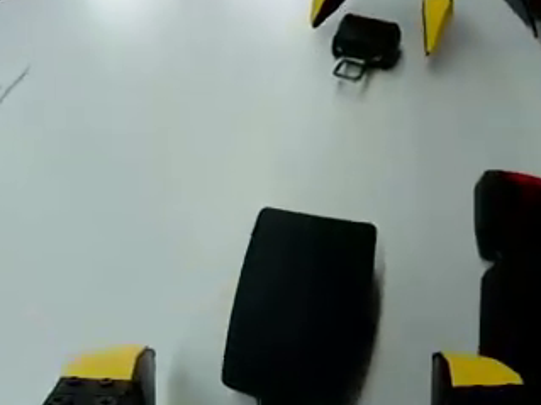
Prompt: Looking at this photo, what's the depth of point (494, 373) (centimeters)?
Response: 8.1 cm

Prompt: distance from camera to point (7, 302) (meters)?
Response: 0.159 m

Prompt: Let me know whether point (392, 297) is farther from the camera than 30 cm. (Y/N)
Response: N

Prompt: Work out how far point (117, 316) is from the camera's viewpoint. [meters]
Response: 0.155 m

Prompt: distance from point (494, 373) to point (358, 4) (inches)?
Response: 14.4 in

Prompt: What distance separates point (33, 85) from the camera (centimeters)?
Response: 29.5 cm

